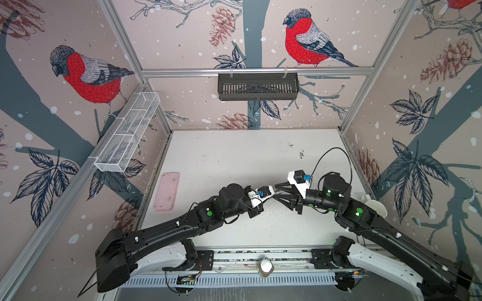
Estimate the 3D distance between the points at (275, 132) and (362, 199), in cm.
64.2
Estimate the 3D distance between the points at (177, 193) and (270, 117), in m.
0.74
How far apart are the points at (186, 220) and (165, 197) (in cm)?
47.0
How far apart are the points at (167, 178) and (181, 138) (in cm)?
32.9
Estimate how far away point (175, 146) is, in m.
1.16
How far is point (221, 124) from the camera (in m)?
1.27
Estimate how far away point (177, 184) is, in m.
0.98
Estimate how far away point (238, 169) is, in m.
1.05
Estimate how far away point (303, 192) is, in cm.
58.0
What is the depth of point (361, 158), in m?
1.08
